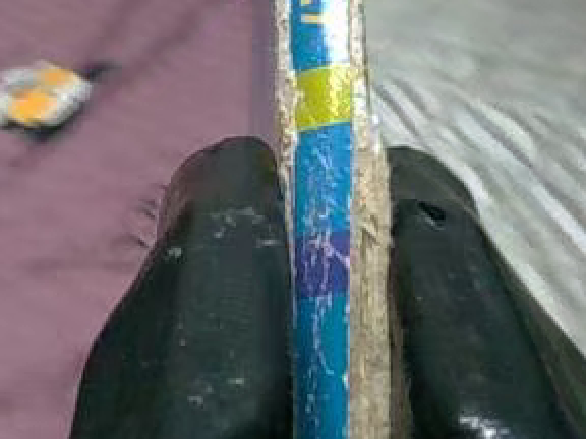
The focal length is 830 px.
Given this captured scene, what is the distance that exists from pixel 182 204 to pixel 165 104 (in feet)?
1.933

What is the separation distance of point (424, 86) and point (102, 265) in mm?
356

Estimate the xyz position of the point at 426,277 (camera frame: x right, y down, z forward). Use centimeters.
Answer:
(1.1, 0.5, 6.8)

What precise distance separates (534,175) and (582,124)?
91mm

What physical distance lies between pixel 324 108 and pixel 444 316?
0.024m

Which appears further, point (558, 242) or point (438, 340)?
point (558, 242)

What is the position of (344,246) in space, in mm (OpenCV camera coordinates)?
(4, 2, 72)

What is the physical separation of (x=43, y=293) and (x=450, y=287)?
452 mm

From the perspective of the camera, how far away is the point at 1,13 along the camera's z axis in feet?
2.543

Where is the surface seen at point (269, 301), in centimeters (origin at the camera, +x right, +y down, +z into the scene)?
(-0.2, 0.6, 6.6)

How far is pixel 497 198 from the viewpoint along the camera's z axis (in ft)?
1.998

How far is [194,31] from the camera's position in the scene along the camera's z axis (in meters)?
0.754

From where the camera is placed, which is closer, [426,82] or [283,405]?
[283,405]

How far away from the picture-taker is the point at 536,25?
2.736 feet

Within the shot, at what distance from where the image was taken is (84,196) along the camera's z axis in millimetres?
566

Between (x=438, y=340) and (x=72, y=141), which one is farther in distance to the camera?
(x=72, y=141)

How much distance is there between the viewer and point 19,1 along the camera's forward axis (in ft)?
2.597

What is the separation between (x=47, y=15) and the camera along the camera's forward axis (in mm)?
773

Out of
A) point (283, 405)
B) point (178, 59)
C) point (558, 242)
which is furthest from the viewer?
point (178, 59)

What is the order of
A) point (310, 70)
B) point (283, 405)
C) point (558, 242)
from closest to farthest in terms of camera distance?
point (283, 405)
point (310, 70)
point (558, 242)

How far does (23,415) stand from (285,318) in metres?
0.390

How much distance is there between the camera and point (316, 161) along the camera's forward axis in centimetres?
7.7

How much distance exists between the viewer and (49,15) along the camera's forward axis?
773 millimetres
